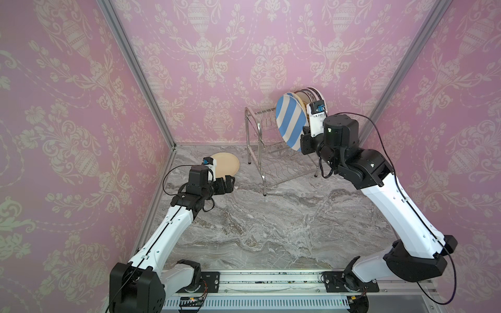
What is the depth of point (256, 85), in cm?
96.6
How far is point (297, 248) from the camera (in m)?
0.836
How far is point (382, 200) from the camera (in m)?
0.417
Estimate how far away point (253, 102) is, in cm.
104.6
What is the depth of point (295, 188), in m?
1.030
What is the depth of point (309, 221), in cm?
91.3
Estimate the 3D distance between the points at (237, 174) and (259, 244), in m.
0.394
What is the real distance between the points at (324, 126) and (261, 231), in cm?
61.4
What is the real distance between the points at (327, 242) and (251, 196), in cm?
41.0
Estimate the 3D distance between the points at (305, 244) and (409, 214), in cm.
52.6
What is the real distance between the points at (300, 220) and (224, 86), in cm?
75.6
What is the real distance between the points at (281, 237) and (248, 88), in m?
0.734
